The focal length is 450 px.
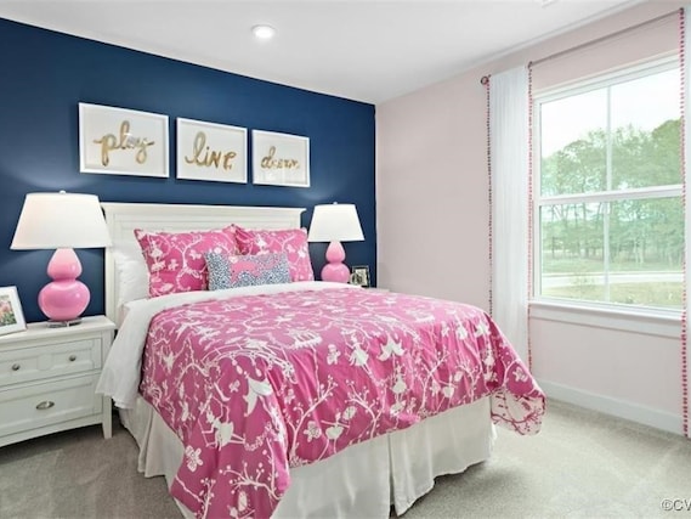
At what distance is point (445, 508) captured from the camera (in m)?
1.87

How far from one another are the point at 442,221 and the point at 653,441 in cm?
220

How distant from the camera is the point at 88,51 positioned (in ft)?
9.78

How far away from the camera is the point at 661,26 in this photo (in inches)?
101

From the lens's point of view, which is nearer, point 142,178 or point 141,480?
point 141,480

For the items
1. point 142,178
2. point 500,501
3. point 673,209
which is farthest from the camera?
point 142,178

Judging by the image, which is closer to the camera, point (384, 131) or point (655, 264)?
point (655, 264)

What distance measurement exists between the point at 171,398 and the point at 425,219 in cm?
285

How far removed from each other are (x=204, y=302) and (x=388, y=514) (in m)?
1.43

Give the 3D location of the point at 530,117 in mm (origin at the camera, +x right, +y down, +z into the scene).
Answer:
(1339, -1030, 3229)

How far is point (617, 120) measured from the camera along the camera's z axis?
294 cm

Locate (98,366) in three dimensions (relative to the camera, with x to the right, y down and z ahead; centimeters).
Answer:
(-142, 62, 258)

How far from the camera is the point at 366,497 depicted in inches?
69.5

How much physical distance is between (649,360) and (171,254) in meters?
3.01

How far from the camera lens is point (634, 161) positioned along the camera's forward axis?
2838 millimetres

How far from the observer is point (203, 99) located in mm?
3493

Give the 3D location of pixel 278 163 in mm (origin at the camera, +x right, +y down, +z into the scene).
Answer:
(-583, -838, 3897)

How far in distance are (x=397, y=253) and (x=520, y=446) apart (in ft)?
7.71

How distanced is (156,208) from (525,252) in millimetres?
2695

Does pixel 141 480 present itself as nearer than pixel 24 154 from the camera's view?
Yes

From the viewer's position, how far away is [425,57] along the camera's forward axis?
3.44 m

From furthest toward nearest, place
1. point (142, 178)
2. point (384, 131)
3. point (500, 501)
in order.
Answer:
point (384, 131) > point (142, 178) > point (500, 501)

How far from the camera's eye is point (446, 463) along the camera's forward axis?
81.2 inches
